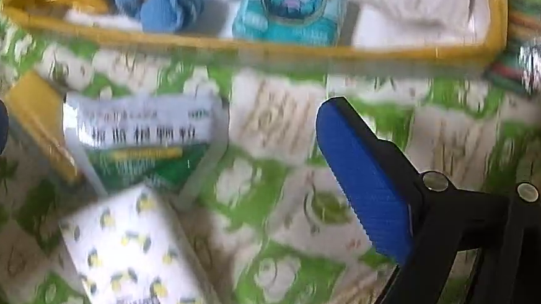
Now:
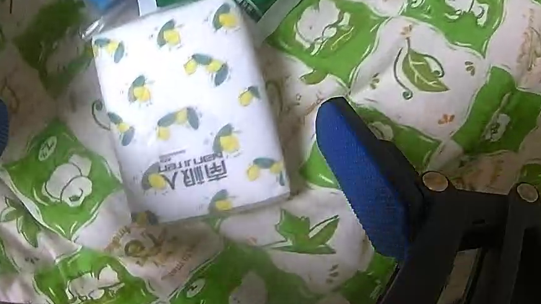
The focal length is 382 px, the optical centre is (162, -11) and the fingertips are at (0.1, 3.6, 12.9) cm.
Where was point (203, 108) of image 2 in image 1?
[139, 268]
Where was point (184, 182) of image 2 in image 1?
out of view
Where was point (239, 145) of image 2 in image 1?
[167, 291]
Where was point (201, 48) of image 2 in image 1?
[130, 227]
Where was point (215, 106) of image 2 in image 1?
[146, 266]
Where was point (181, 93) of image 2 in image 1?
[122, 259]
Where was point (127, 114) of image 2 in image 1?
[90, 274]
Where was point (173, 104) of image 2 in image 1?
[118, 266]
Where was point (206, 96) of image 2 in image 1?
[139, 260]
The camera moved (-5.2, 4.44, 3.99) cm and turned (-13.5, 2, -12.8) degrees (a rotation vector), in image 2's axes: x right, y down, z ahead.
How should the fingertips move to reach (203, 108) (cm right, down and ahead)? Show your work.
Same point in image 1: (139, 268)
Lens distortion: too large to triangulate
Depth ≈ 11.8 cm
Right of the camera ≈ 1.3 cm
Down from the camera ≈ 3.9 cm
Offset = (right, down, depth) - fingertips = (1.3, 3.9, 11.8) - (0.1, 3.6, 12.9) = (1.2, 0.3, -1.1) cm
Between the fingers? yes
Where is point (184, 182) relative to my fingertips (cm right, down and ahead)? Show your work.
Same point in image 1: out of view, so can't triangulate
Depth ≈ 11.0 cm
Right of the camera ≈ 0.7 cm
Down from the camera ≈ 6.2 cm
Offset = (right, down, depth) - fingertips = (0.7, 6.2, 11.0) - (0.1, 3.6, 12.9) = (0.6, 2.6, -1.9) cm
Between the fingers? no
